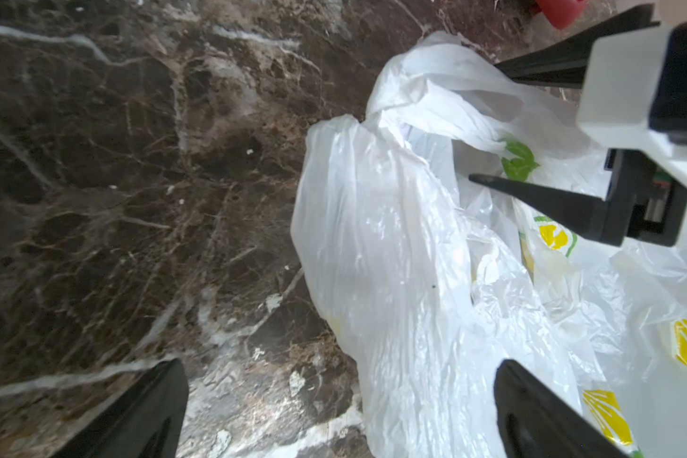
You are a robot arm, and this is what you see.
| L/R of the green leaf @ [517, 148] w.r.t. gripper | Right. |
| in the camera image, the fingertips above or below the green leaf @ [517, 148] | Below. |
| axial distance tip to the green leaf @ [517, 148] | 13.8 cm. |
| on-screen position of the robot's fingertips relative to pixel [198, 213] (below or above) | Below. |
